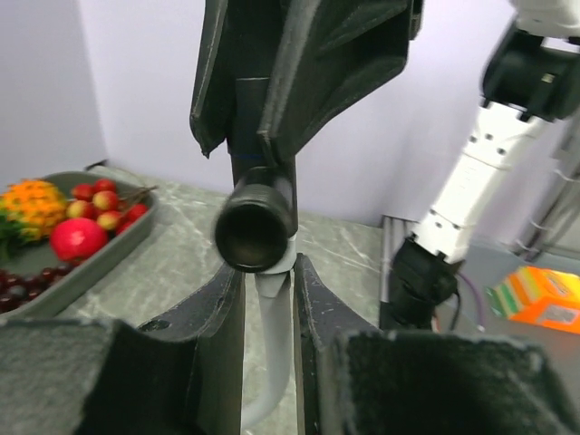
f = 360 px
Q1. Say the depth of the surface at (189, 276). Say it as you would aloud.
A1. five hundred ninety-six millimetres

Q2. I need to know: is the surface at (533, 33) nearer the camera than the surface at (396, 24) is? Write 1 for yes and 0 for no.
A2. 0

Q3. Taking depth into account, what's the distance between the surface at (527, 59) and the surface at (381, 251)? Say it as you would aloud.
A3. four hundred twenty millimetres

